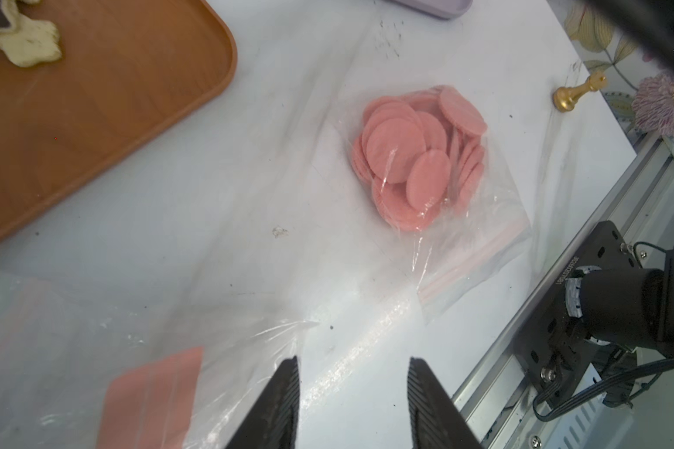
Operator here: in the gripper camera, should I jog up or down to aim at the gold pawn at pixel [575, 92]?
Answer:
up
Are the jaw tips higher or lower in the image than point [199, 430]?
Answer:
higher
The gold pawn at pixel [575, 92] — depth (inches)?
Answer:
approx. 13.2 inches
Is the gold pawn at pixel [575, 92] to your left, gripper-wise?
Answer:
no
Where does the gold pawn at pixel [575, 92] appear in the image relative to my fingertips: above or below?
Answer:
above
